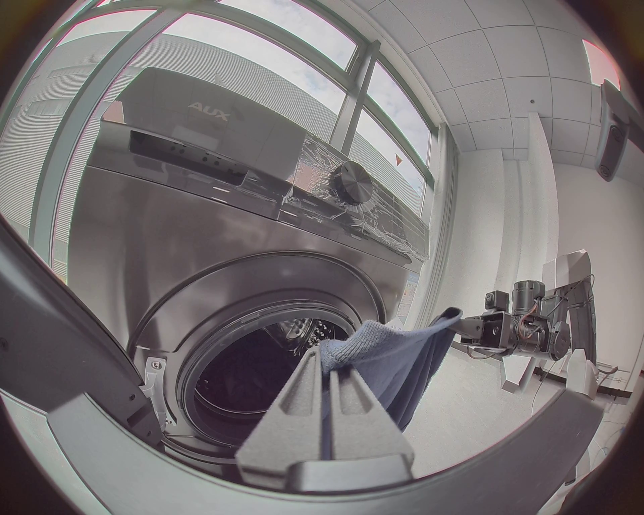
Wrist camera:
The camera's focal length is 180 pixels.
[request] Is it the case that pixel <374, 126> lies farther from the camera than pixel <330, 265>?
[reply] Yes.
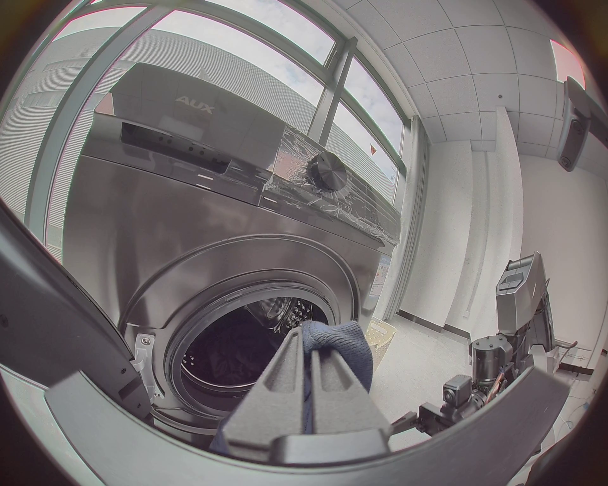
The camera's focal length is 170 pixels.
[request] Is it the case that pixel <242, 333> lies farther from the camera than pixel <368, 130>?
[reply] No.
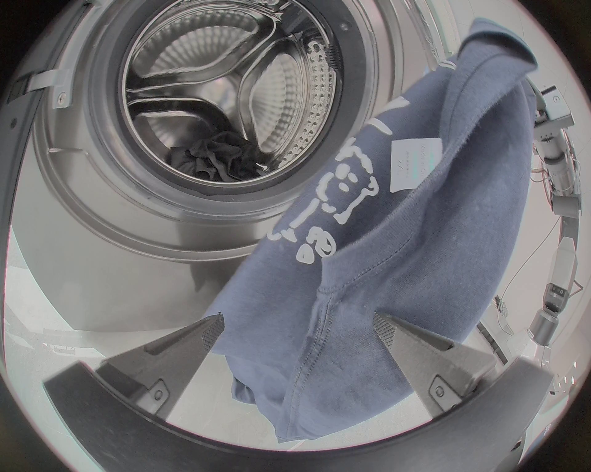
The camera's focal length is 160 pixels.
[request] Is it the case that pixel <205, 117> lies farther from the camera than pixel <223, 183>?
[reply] Yes.
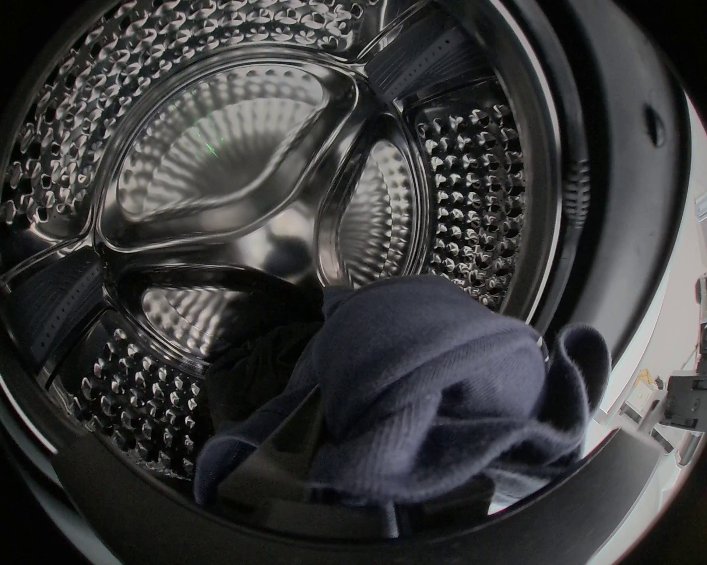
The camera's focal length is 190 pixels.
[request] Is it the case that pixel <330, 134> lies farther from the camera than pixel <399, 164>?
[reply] No.
